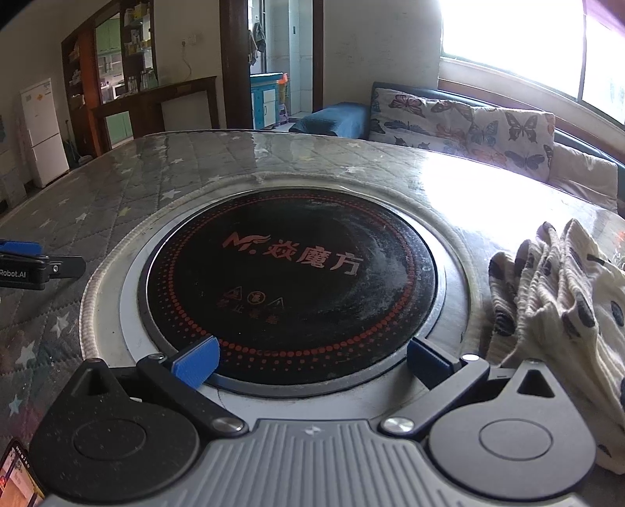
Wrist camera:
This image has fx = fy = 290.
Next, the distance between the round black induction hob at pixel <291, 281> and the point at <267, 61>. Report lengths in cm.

437.9 centimetres

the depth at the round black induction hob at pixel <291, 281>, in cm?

20.7 centimetres

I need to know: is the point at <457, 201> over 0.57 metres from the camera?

Nope

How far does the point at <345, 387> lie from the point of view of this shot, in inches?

5.7 inches

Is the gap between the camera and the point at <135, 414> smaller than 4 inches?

Yep

